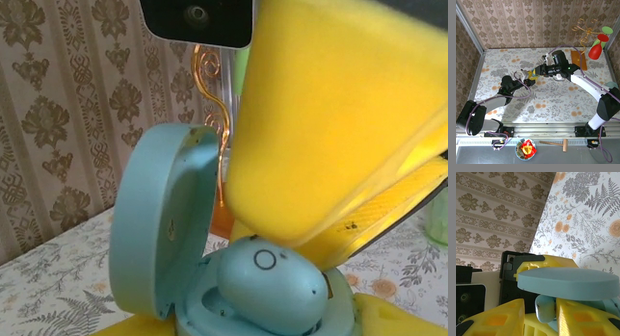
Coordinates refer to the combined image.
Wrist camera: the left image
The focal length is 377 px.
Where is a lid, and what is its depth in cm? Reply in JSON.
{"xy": [157, 221], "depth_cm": 5.9}
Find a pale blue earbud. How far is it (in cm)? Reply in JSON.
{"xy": [270, 288], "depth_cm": 6.4}
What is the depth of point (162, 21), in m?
0.14
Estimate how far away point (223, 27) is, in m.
0.14
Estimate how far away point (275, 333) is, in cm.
6.6
